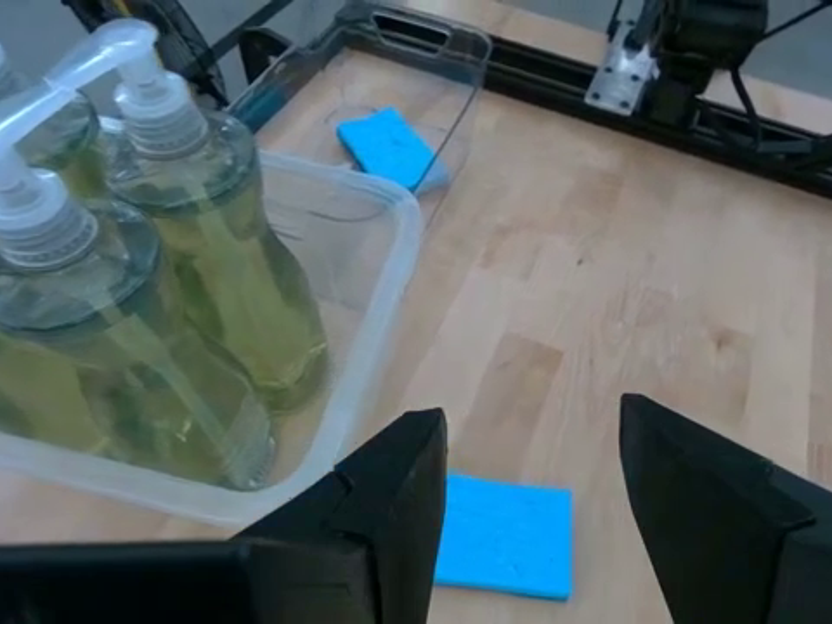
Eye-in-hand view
### Along the tool's pointing axis, how far past the tip is the blue sponge at (508, 520)? Answer in inches. No need to be exact. Reply in plain English.
About 7 inches.

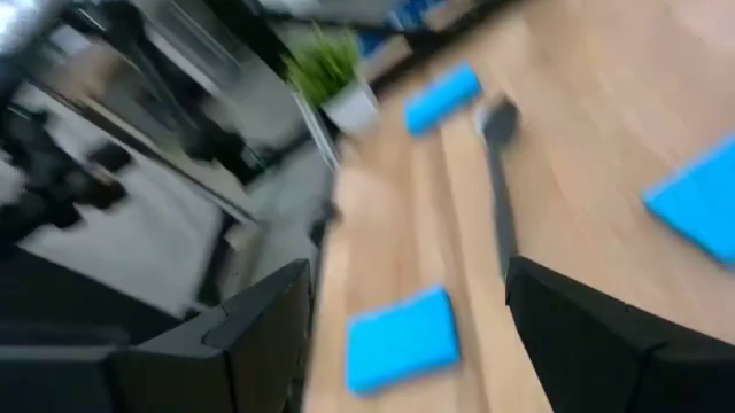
### Along the tool's pointing axis, how far past the tip is the blue sponge at (402, 336)? Answer in inches. No need to be exact. Reply in plain English.
About 6 inches.

